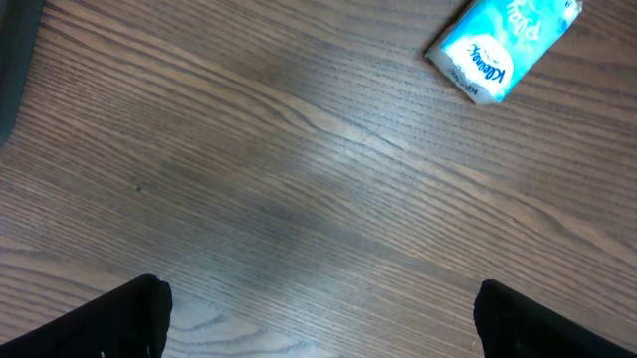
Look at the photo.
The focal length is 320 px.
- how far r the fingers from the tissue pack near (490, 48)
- About 176 mm.
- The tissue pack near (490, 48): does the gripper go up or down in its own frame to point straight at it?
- Up.
